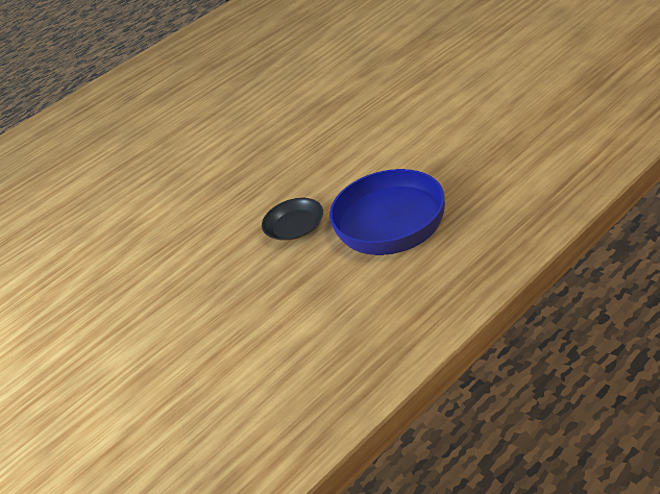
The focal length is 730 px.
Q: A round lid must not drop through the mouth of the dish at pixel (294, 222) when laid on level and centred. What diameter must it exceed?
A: 61 millimeters
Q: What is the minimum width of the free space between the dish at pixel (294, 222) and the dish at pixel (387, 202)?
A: 11 millimeters
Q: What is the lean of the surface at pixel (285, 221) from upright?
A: 89°
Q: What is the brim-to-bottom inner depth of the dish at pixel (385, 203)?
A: 17 millimeters
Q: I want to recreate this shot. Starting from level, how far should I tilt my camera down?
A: 39°
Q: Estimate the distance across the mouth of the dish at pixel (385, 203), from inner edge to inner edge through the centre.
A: 105 millimeters
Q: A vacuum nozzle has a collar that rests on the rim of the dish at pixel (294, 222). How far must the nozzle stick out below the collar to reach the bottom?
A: 8 millimeters
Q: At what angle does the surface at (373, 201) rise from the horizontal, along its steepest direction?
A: 0°
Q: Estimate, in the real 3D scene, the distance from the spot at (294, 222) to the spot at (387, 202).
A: 95 millimeters
